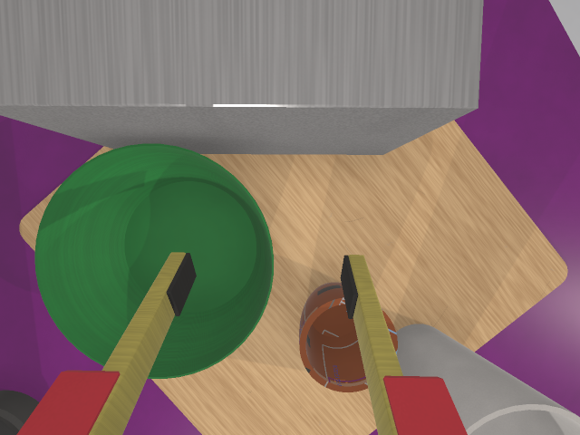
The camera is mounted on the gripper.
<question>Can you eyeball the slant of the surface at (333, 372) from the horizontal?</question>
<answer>Approx. 88°.</answer>
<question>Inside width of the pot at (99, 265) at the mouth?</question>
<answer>Approx. 15.5 cm.</answer>
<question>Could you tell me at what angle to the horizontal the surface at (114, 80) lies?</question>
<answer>Approx. 0°.</answer>
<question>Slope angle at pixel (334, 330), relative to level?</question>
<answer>Approx. 0°.</answer>
